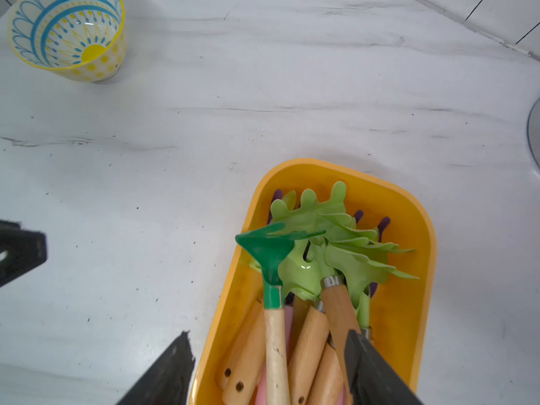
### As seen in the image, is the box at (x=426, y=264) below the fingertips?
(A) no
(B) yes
A

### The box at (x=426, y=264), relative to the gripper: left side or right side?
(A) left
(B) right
B

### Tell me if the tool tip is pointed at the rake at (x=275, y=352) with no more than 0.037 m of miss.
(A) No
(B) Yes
A

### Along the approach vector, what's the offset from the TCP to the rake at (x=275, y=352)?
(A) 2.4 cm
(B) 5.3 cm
B

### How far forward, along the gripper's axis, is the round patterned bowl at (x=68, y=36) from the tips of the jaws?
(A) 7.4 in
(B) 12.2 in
B

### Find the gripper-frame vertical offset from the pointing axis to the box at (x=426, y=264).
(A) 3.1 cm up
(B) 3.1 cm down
B

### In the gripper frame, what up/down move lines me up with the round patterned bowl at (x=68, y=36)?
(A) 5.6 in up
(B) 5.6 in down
A

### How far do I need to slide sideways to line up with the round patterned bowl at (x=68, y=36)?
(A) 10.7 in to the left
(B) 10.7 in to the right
A

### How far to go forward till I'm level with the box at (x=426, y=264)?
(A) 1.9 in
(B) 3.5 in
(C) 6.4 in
B

